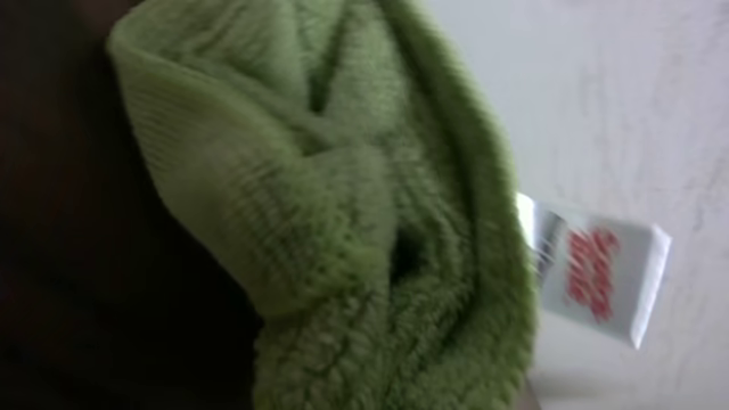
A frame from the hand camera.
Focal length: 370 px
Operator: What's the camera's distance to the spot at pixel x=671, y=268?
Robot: around 0.278 metres
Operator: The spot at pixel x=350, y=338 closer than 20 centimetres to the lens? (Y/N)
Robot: Y
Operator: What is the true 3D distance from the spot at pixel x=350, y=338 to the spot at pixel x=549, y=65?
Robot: around 0.177 metres
